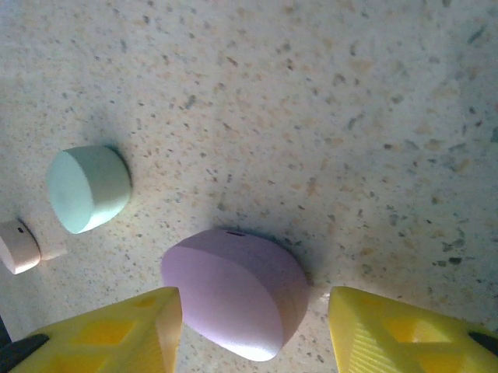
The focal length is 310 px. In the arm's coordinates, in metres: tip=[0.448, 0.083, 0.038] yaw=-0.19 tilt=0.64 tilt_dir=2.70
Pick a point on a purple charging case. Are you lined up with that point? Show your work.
Purple charging case: pixel (233, 287)
Going straight down, the gripper lands at: (256, 301)
Error right in the picture ≈ -0.008 m
Error up in the picture ≈ 0.001 m
Picture right, in the arm's axes = (cos(yaw), sin(yaw)) = (cos(-0.19), sin(-0.19)) = (0.982, -0.189)
Picture up, in the arm's axes = (-sin(yaw), cos(yaw)) = (0.189, 0.982)
Move = error right * picture right + error up * picture up = -0.008 * (0.982, -0.189) + 0.001 * (0.189, 0.982) = (-0.008, 0.002) m
Target = tip + move = (0.448, 0.083) + (-0.008, 0.002) = (0.440, 0.085) m
Length of the move = sqrt((-0.008)^2 + 0.002^2) = 0.008 m
Lined up (within 0.02 m)? 0.008 < 0.02, so yes
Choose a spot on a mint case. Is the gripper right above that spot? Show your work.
Mint case: pixel (85, 186)
Going straight down, the gripper lands at: (256, 301)
Error right in the picture ≈ -0.100 m
Error up in the picture ≈ 0.019 m
Picture right, in the arm's axes = (cos(yaw), sin(yaw)) = (cos(-0.19), sin(-0.19)) = (0.982, -0.189)
Picture up, in the arm's axes = (-sin(yaw), cos(yaw)) = (0.189, 0.982)
Move = error right * picture right + error up * picture up = -0.100 * (0.982, -0.189) + 0.019 * (0.189, 0.982) = (-0.095, 0.038) m
Target = tip + move = (0.448, 0.083) + (-0.095, 0.038) = (0.353, 0.121) m
Length of the move = sqrt((-0.095)^2 + 0.038^2) = 0.102 m
Lined up (within 0.02 m)? 0.102 >= 0.02, so no
